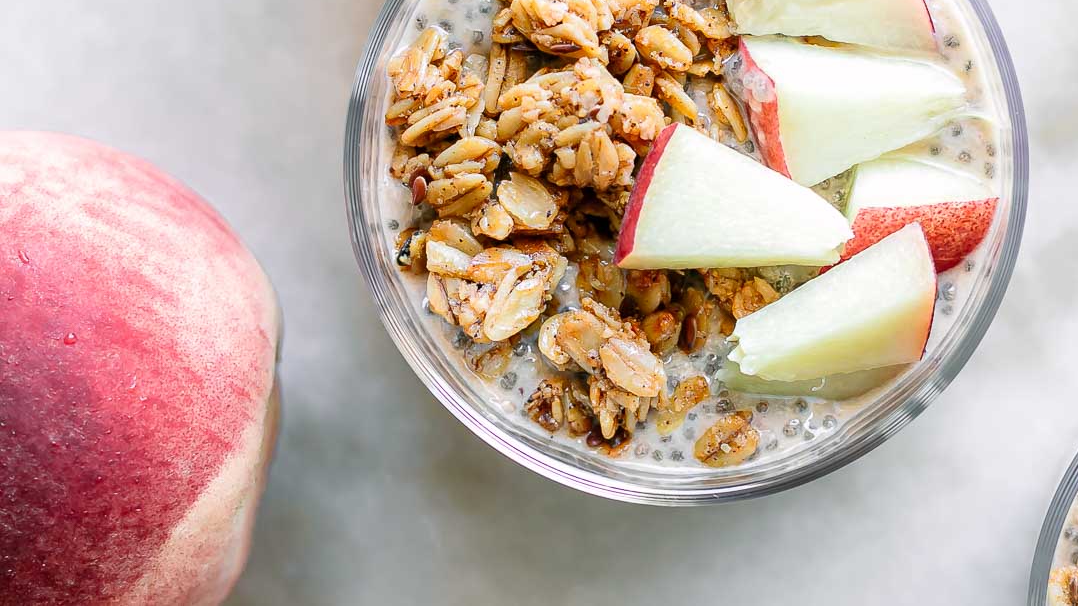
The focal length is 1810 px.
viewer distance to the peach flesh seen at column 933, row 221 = 239 millimeters.
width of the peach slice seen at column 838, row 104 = 16 millimeters.
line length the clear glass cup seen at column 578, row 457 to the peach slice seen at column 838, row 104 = 59 millimeters.
